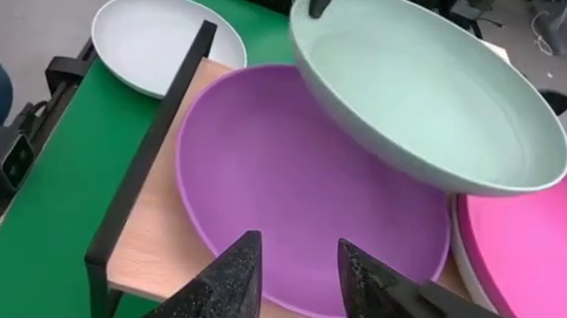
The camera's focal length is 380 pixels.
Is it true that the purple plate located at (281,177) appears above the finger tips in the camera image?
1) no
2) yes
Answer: 2
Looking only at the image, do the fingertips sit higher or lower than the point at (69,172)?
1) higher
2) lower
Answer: 2
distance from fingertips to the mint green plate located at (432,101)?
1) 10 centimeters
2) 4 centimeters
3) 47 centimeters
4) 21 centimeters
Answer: 4
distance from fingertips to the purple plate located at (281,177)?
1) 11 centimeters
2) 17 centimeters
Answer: 2
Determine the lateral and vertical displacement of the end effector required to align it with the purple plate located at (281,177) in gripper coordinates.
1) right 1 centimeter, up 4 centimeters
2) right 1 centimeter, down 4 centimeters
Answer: 2
